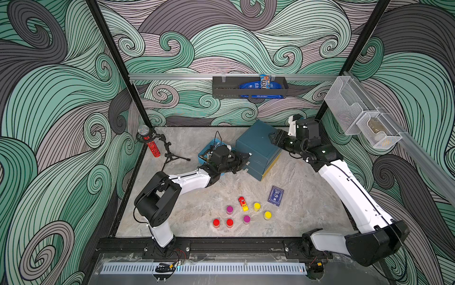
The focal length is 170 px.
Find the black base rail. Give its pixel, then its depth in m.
(178, 248), 0.737 m
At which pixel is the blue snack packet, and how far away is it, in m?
(252, 84), 0.941 m
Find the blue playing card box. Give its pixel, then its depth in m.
(275, 195), 0.891 m
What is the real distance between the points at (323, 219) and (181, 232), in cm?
68.1
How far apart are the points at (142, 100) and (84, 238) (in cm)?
77.2
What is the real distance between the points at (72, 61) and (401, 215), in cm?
137.4
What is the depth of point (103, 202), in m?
0.802
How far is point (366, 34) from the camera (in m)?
0.798
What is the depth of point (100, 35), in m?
0.788
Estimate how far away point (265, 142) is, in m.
0.856
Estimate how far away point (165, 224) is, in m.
0.557
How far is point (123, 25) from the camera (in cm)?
79.5
